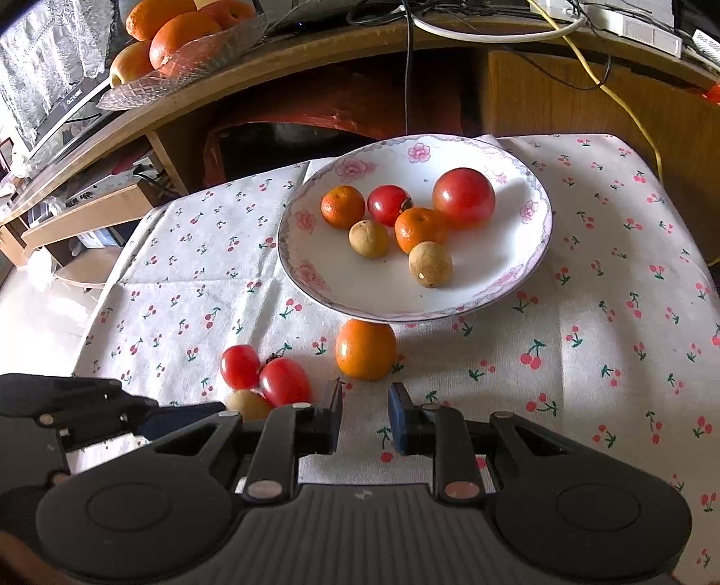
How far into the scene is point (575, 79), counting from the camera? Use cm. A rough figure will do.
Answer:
Point (575, 79) sits about 21 centimetres away.
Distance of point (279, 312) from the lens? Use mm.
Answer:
It's 225 millimetres away.
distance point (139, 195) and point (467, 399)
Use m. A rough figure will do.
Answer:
It comes to 0.43 metres.
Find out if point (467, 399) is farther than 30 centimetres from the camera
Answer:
no
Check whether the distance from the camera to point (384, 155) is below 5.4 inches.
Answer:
no
